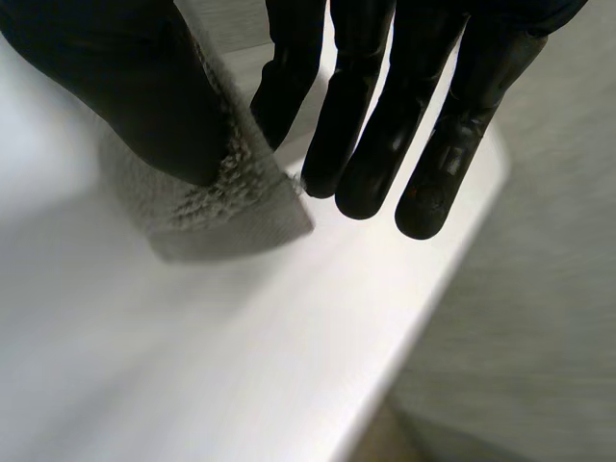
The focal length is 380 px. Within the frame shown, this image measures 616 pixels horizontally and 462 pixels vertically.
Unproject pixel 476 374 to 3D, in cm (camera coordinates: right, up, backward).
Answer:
(46.4, -39.6, -101.5)

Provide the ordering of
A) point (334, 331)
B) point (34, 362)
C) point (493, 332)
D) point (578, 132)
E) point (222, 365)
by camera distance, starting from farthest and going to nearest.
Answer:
point (493, 332)
point (578, 132)
point (334, 331)
point (222, 365)
point (34, 362)

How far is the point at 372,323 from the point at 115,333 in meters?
0.241

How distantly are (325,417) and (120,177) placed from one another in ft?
0.828

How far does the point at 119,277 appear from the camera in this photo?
0.765 ft

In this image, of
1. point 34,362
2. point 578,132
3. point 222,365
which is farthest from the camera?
point 578,132

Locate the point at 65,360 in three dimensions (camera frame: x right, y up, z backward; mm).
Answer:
(-132, -74, -208)

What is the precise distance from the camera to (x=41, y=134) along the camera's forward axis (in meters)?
0.218

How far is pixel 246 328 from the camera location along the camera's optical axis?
0.938 feet

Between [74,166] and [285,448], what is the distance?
25.3 cm

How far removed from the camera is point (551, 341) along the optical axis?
0.833 m

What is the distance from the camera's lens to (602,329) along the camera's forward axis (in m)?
0.754

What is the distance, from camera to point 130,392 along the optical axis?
227 millimetres

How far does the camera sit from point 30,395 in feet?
0.641

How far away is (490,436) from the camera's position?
1.101 metres

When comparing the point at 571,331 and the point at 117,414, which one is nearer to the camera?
the point at 117,414

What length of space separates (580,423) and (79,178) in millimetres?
1147

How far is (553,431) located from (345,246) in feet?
3.176

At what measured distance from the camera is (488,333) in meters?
0.924

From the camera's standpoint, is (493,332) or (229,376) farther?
(493,332)

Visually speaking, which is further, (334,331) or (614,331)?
(614,331)

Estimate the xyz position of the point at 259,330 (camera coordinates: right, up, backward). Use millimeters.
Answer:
(-35, -79, -293)

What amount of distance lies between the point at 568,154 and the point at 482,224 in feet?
0.681
